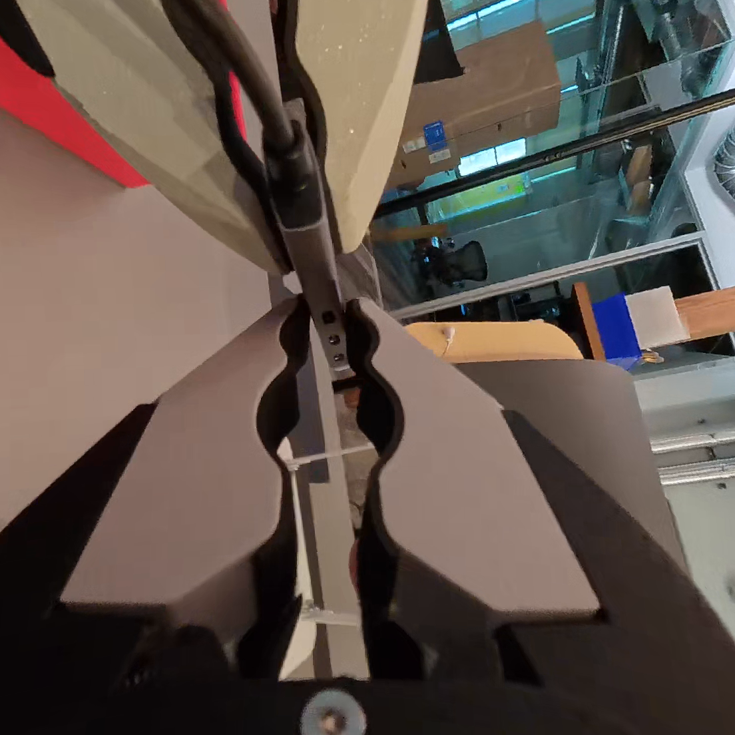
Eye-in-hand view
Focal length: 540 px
Estimate how far from the lens the spot at (x=711, y=54) is.
[A] 5.12 metres [B] 11.15 metres [C] 7.56 metres [D] 3.47 metres
D
Is the hub seen at (x=316, y=271) nearer the camera than the spot at (x=139, y=397), or is it the reverse?
[A] the hub seen at (x=316, y=271) [B] the spot at (x=139, y=397)
A
What's the depth to the spot at (x=91, y=196)?
[A] 0.73 metres [B] 0.19 metres [C] 0.37 metres
C
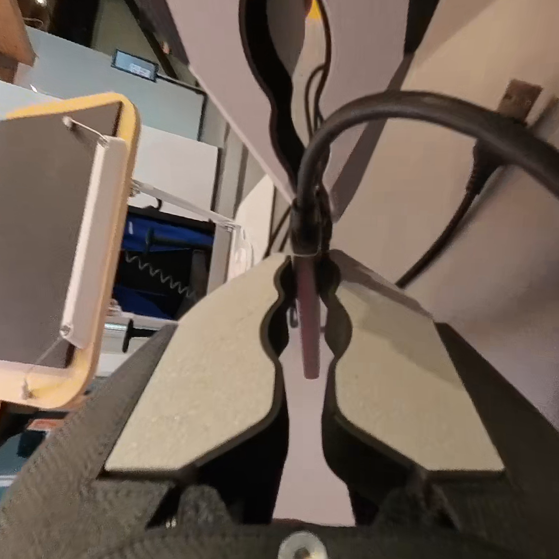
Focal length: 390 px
Estimate how far from the lens the hub seen at (x=308, y=321) is.
[A] 0.13 metres [B] 0.07 metres
A
Is the spot at (x=174, y=359) nearer the camera than the spot at (x=75, y=245), or is it the reverse?
[A] the spot at (x=174, y=359) [B] the spot at (x=75, y=245)
A
What's the depth to the spot at (x=434, y=373)?
[A] 0.04 metres [B] 0.08 metres [C] 0.05 metres [D] 0.11 metres
B
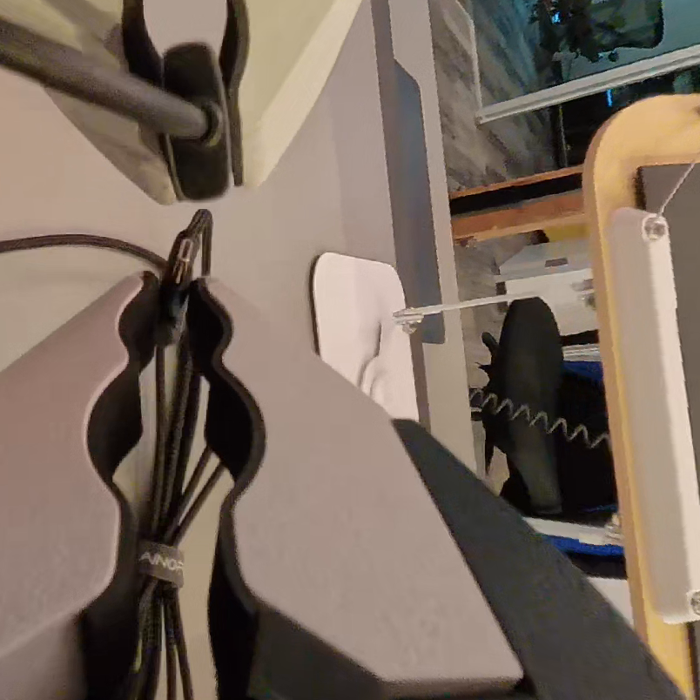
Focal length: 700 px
Estimate how far from the lens the spot at (x=317, y=486) is.
[A] 0.09 metres [B] 0.18 metres
A
Is the spot at (x=219, y=147) nearer the camera than the spot at (x=103, y=669), or is it the reverse?
[A] the spot at (x=219, y=147) [B] the spot at (x=103, y=669)
B
What's the depth to the spot at (x=338, y=31)?
[A] 0.17 metres [B] 0.11 metres [C] 0.25 metres
B
